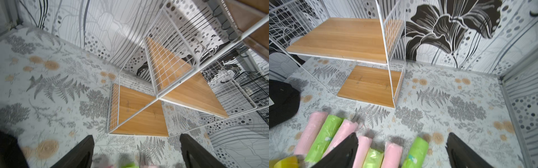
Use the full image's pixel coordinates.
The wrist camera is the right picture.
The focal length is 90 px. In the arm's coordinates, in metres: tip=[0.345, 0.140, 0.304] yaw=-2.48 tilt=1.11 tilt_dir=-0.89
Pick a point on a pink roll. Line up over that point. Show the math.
Pink roll: pixel (392, 154)
Where the gripper would land: (405, 154)
Error right in the picture ≈ -0.040 m
Error up in the picture ≈ -0.001 m
Picture right, in the arm's axes = (cos(yaw), sin(yaw)) = (cos(-2.48), sin(-2.48)) = (-0.789, -0.614)
Picture up, in the arm's axes = (-sin(yaw), cos(yaw)) = (0.614, -0.789)
Move = error right * picture right + error up * picture up = -0.040 * (-0.789, -0.614) + (-0.001) * (0.614, -0.789) = (0.031, 0.025) m
New position = tip + move = (0.345, 0.140) + (0.031, 0.025) = (0.376, 0.165) m
Length of the move = sqrt(0.031^2 + 0.025^2) = 0.040 m
Lined up before the move (within 0.02 m)? 0.040 >= 0.02, so no
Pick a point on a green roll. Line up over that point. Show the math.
Green roll: pixel (415, 151)
Where the gripper would land: (405, 154)
Error right in the picture ≈ 0.031 m
Error up in the picture ≈ 0.006 m
Picture right, in the arm's axes = (cos(yaw), sin(yaw)) = (cos(-2.48), sin(-2.48)) = (-0.789, -0.614)
Picture up, in the arm's axes = (-sin(yaw), cos(yaw)) = (0.614, -0.789)
Move = error right * picture right + error up * picture up = 0.031 * (-0.789, -0.614) + 0.006 * (0.614, -0.789) = (-0.021, -0.024) m
New position = tip + move = (0.345, 0.140) + (-0.021, -0.024) = (0.324, 0.116) m
Length of the move = sqrt((-0.021)^2 + (-0.024)^2) = 0.032 m
Lined up before the move (within 0.02 m)? 0.032 >= 0.02, so no
